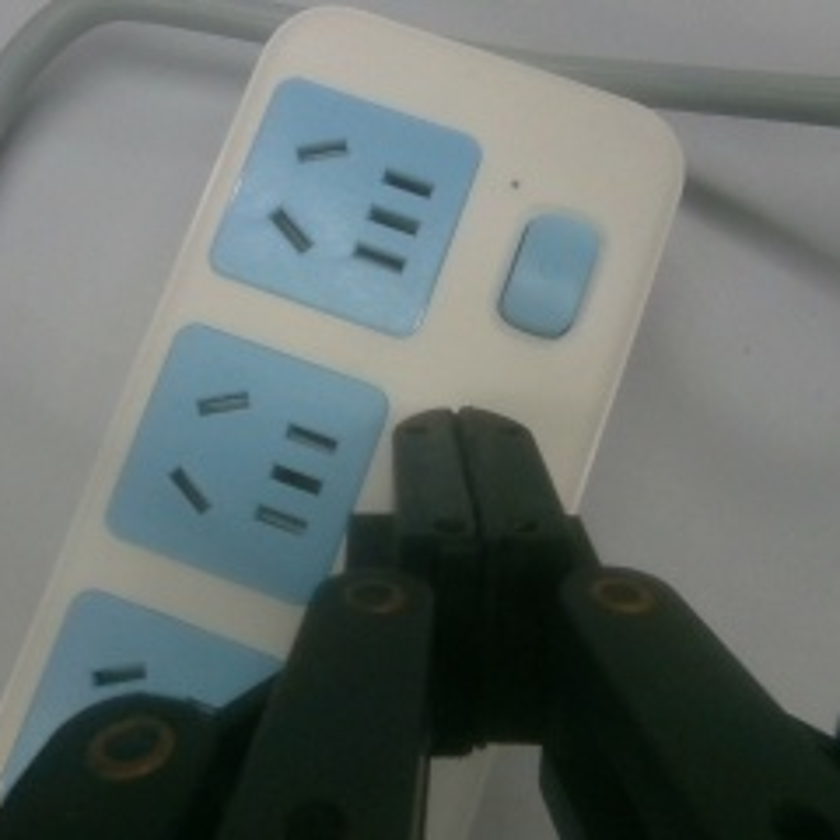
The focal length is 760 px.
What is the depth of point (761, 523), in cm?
14.2
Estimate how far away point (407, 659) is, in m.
0.062
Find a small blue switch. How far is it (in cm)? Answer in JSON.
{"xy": [554, 257], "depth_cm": 11.6}
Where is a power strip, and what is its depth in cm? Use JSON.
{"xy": [418, 260], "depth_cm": 11.7}
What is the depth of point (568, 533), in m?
0.077
